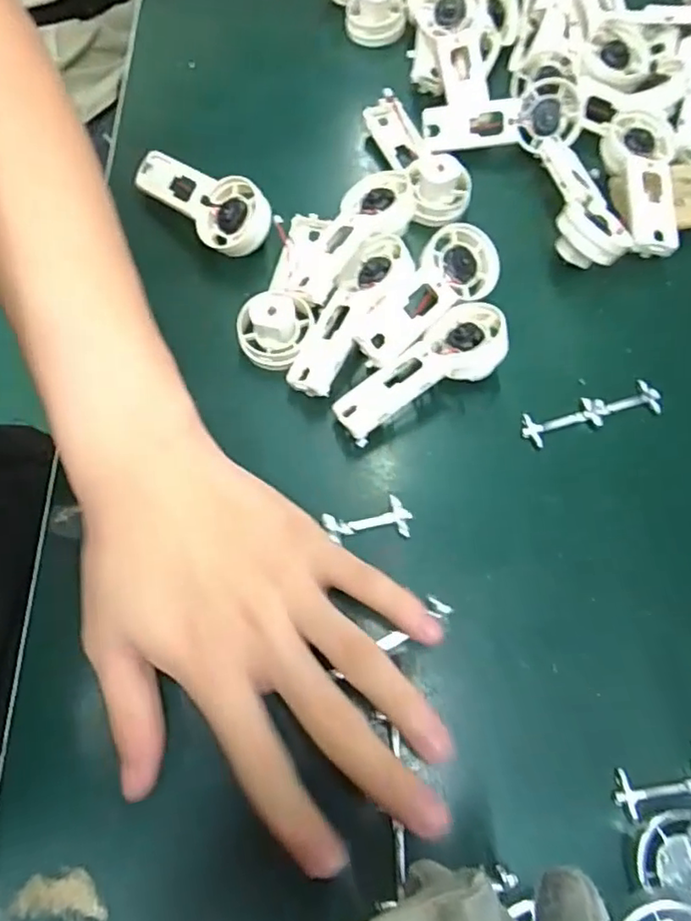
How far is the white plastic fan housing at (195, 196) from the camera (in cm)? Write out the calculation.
Opposite edges: (149, 151), (261, 245)
Real size: about 8.3 cm
Apparent size = sqrt((261 - 149)^2 + (245 - 151)^2) = 146 px
Focal length: about 610 px
Depth = focal length * real size / apparent size = 610 * 8.3 / 146 = 34.7 cm
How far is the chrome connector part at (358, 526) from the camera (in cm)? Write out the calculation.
Opposite edges: (321, 521), (412, 515)
Real size: about 4.2 cm
Apparent size = sqrt((412 - 321)^2 + (521 - 515)^2) = 91 px
Depth = focal length * real size / apparent size = 610 * 4.2 / 91 = 28.2 cm
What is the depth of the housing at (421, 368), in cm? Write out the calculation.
Opposite edges: (351, 437), (503, 314)
Real size: about 9.5 cm
Apparent size = sqrt((503 - 351)^2 + (437 - 314)^2) = 196 px
Depth = focal length * real size / apparent size = 610 * 9.5 / 196 = 29.6 cm
